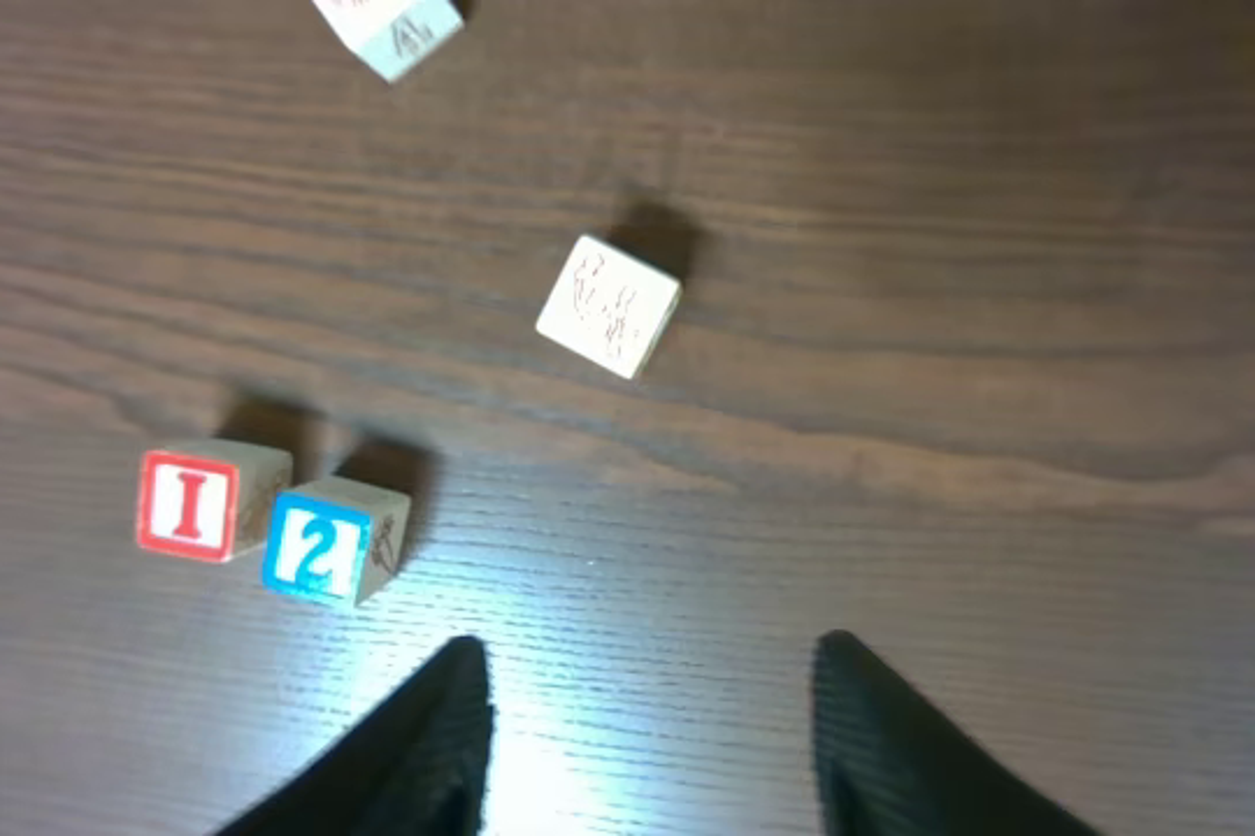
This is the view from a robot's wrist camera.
A horizontal scan of the image sees the blue-lettered block at x=335, y=519 before the white block at x=610, y=305. At which edge, left or right, does the scan finish? Format: JSON
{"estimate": "right"}
Which way do you tap the white block at x=610, y=305, right or left in this view, to open the gap between it and the blue-lettered block at x=335, y=519? Format: JSON
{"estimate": "right"}
